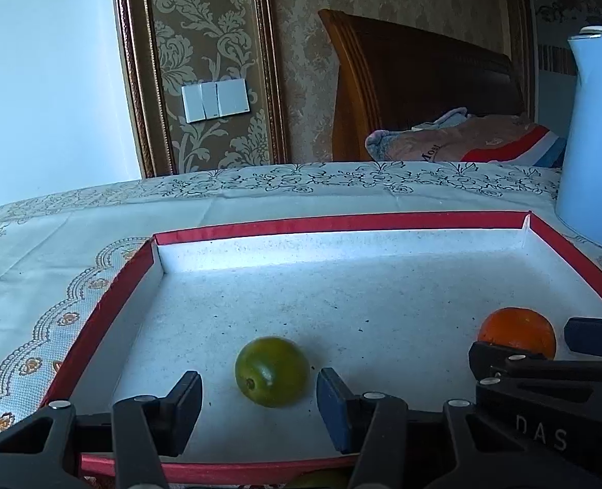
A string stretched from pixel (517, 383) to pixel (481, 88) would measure 2.031 m.
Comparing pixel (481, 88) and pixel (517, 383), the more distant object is pixel (481, 88).
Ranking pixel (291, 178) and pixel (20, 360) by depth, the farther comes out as pixel (291, 178).
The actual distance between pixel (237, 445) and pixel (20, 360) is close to 0.168 m.
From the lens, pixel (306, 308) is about 0.247 m away.
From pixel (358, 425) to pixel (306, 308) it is 0.148 m.
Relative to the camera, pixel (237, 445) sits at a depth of 0.152 m.
